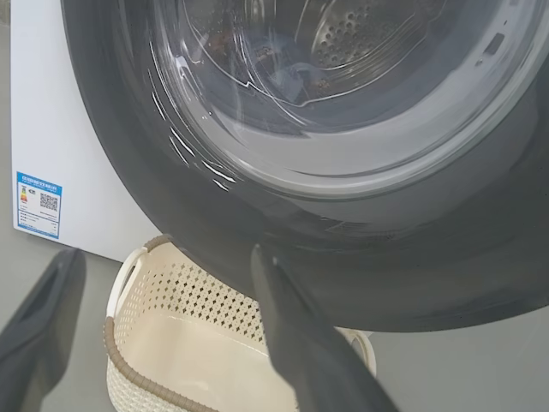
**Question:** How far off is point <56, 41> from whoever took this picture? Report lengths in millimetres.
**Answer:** 401 millimetres

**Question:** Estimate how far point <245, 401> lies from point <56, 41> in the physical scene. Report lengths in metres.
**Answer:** 0.495 metres

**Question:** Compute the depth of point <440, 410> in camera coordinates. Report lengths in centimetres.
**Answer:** 67.4 centimetres

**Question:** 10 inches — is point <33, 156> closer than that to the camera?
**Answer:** No

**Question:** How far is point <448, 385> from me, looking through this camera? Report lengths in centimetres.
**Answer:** 72.0 centimetres

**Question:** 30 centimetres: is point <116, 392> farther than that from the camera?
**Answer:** Yes

